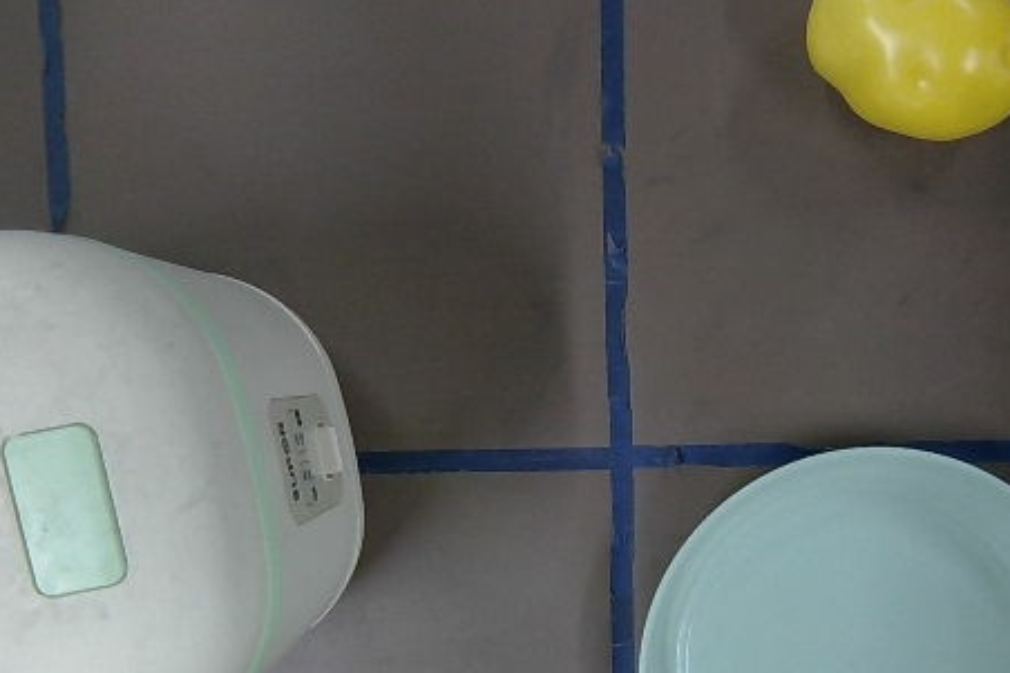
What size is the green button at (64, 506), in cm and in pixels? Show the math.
Physical span ≈ 4.4 cm
Edge pixels: (46, 430), (84, 589)
Span in the image = √((84 - 46)² + (589 - 430)²) = 163 px
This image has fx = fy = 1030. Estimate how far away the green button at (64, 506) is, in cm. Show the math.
Distance = focal length × physical span / span in the image = 1030 × 4.4 / 163 = 27.8 cm
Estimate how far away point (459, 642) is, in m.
0.47
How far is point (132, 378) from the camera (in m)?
0.28
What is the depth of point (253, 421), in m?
0.32
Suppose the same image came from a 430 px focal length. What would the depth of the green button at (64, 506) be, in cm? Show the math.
Distance = focal length × physical span / span in the image = 430 × 4.4 / 163 = 11.6 cm
